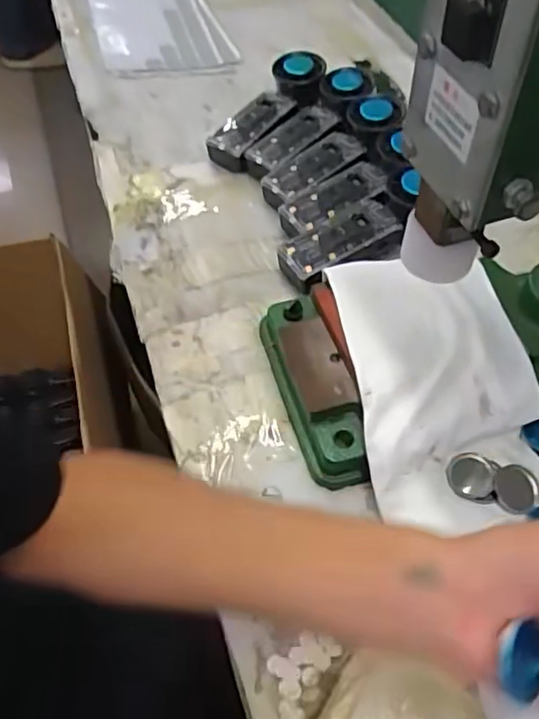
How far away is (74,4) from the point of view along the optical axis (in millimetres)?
875

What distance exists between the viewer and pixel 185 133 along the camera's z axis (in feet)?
2.263

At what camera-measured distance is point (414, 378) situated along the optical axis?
0.404 metres

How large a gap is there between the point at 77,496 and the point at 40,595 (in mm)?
163

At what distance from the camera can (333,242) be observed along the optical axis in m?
0.519

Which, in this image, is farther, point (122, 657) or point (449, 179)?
point (122, 657)

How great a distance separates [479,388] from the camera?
1.311 feet

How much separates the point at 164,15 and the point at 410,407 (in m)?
0.710

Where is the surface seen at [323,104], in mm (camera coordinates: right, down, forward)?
(60, -265, 634)

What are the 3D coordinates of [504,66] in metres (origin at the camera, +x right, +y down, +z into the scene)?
(0.095, -0.116, 0.235)

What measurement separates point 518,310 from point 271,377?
0.658 feet

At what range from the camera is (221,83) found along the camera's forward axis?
2.341 ft

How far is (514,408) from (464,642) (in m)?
0.207

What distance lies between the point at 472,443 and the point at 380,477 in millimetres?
74

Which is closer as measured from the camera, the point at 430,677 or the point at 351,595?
the point at 351,595

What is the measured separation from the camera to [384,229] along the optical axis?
52.1cm

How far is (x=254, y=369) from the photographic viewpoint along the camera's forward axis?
476 millimetres

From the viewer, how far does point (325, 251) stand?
51.7cm

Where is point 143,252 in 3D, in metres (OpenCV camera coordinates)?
(-0.108, -0.095, 0.554)

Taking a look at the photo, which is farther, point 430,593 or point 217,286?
point 217,286

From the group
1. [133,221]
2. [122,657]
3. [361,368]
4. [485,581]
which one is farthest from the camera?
[133,221]

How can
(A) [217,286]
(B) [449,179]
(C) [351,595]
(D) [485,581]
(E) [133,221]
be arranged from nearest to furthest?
(D) [485,581], (C) [351,595], (B) [449,179], (A) [217,286], (E) [133,221]

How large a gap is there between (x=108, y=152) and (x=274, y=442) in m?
0.396
